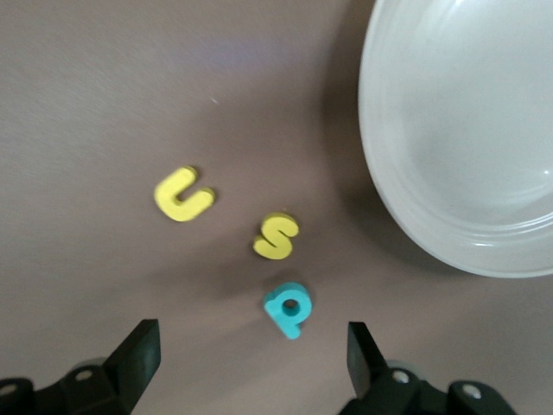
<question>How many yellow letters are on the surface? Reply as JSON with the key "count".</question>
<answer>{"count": 2}</answer>
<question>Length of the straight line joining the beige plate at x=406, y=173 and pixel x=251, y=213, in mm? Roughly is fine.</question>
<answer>84 mm</answer>
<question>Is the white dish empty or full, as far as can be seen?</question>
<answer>Empty</answer>
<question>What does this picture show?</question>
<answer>Three colourful letter shapes lie on a plain brownish surface beside a white dish, with two black gripper fingers at the bottom edge.</answer>
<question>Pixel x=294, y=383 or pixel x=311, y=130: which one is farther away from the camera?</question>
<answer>pixel x=294, y=383</answer>
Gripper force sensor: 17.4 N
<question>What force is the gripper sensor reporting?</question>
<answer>The gripper force sensor reports 17.4 N.</answer>
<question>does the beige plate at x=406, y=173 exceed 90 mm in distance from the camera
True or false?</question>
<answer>true</answer>
